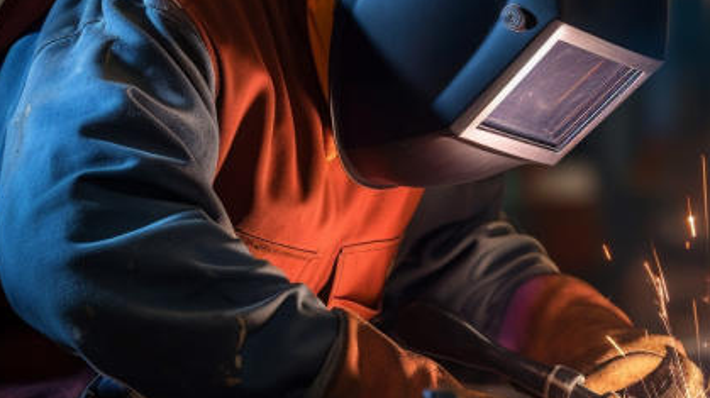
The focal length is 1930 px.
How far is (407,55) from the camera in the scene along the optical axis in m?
1.86

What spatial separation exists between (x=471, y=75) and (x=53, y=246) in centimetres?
45

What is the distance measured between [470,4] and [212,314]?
41cm

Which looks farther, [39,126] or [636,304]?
[636,304]

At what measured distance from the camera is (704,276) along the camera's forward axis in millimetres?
6639

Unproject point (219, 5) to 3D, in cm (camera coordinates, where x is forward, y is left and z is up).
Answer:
(185, 13, 18)

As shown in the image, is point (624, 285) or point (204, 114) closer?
point (204, 114)

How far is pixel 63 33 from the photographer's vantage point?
177cm

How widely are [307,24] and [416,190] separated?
300 mm

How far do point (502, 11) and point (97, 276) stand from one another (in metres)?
0.47

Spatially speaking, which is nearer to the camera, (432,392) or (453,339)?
(432,392)

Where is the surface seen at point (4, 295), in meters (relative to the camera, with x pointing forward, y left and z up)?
(1.83, 0.33, -0.09)

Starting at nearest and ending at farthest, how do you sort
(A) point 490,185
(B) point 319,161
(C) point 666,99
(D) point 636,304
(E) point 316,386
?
(E) point 316,386, (B) point 319,161, (A) point 490,185, (D) point 636,304, (C) point 666,99

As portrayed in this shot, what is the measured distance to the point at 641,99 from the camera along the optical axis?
692 cm

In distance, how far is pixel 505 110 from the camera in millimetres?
1874

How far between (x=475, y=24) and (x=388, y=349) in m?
0.33

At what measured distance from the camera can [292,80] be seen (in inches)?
76.4

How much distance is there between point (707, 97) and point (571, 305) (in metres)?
5.42

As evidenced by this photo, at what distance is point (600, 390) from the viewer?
2.09 metres

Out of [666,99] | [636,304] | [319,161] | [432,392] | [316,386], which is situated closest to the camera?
[432,392]

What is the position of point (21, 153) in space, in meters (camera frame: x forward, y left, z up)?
(1.68, 0.29, 0.04)

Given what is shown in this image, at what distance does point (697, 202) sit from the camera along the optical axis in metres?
7.31

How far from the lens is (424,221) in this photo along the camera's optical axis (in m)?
2.34
